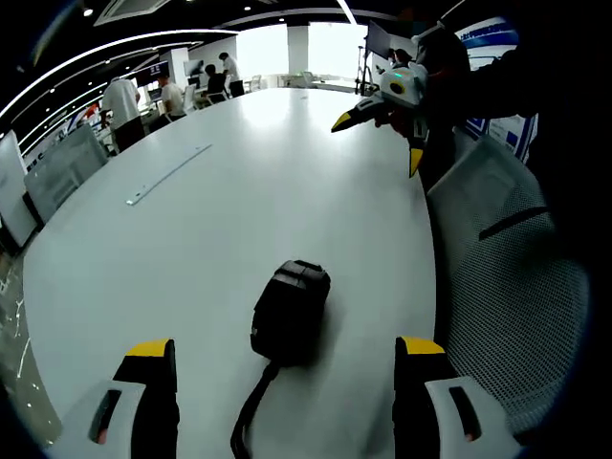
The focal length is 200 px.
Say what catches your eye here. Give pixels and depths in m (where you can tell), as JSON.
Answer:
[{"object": "tape measure", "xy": [289, 310], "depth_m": 0.133}, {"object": "grey mesh chair", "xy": [507, 277]}]

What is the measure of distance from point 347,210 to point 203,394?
317 mm

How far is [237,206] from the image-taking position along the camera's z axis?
31.9 cm

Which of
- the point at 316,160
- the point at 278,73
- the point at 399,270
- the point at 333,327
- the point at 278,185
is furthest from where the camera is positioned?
the point at 278,73

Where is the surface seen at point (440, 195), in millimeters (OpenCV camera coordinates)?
(289, -91, 326)

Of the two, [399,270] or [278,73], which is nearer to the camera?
[399,270]

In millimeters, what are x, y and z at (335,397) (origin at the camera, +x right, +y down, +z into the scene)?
(37, 149, 148)

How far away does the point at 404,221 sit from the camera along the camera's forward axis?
30.5cm

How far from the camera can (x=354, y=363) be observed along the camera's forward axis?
0.170 m

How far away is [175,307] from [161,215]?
0.193m

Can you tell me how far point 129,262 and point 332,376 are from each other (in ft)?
1.061

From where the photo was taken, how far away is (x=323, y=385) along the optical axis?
0.512 feet

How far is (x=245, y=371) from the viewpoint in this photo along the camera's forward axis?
0.163m

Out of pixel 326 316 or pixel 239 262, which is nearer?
pixel 326 316

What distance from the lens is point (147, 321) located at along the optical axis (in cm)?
18.5

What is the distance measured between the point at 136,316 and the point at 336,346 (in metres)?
0.246

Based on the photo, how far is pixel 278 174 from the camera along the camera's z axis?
1.258 ft

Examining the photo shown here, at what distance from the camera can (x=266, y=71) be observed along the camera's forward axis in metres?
3.880
